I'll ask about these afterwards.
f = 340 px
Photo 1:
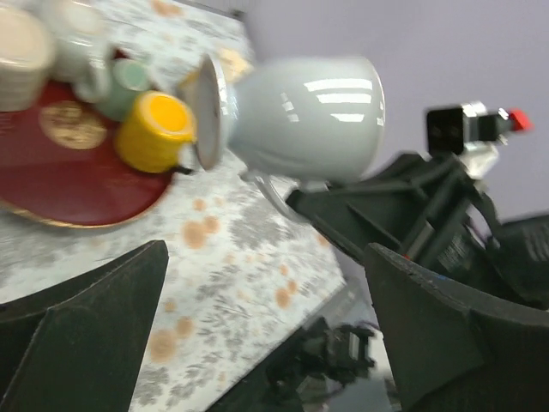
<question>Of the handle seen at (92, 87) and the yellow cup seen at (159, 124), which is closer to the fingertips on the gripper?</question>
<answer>yellow cup</answer>
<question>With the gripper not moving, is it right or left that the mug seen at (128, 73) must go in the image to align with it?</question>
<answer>right</answer>
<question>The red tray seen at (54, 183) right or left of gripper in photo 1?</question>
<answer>left</answer>
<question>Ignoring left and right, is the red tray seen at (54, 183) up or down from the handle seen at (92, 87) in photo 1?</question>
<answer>down</answer>
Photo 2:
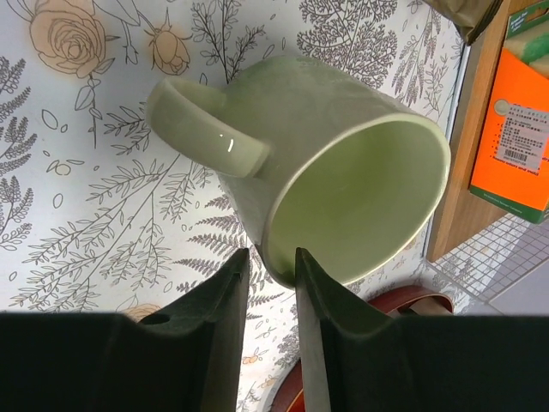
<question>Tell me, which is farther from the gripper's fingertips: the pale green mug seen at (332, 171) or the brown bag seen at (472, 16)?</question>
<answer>brown bag</answer>
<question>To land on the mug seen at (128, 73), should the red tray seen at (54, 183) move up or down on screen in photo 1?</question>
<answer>up</answer>
